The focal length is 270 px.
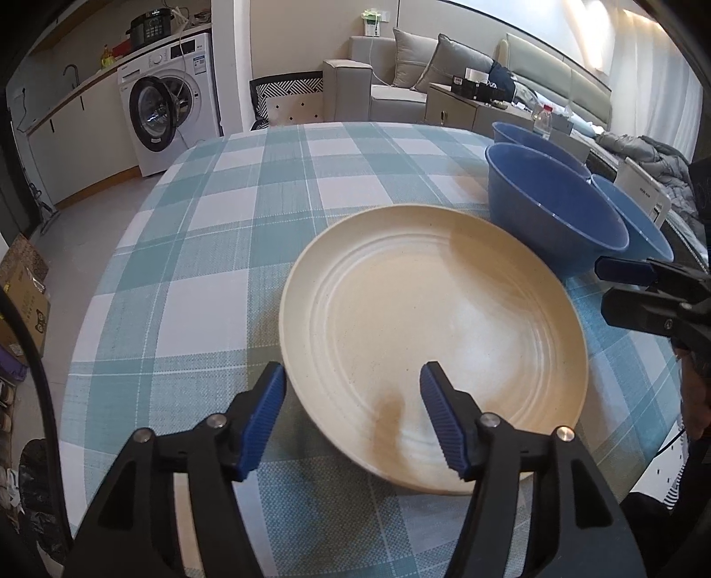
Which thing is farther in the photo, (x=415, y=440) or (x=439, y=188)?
(x=439, y=188)

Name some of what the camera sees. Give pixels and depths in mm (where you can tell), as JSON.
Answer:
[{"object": "washing machine", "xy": [170, 102], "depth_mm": 834}, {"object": "cream plate", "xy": [426, 320], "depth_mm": 172}, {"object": "teal checked tablecloth", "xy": [213, 230], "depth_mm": 249}, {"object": "sofa", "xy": [381, 55]}]

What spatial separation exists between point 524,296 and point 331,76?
1503mm

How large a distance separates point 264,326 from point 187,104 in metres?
1.658

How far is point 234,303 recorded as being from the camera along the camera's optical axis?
0.195 m

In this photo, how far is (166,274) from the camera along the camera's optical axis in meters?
0.209

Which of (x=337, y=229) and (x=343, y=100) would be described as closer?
(x=337, y=229)

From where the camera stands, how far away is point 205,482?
4.9 cm

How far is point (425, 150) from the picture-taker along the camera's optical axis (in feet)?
1.337

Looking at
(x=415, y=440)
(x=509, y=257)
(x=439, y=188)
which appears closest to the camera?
(x=415, y=440)

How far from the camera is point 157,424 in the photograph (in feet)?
0.427

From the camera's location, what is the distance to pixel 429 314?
6.88 inches

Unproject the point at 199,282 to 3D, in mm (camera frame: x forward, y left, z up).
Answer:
(205, 130, 10)

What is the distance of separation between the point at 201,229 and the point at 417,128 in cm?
47.6

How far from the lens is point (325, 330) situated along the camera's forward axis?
15.7 cm

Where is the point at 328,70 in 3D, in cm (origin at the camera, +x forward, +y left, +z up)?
(116.7, 14.2, 129.0)

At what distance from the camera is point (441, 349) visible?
161mm

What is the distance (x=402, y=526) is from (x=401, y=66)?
2054mm
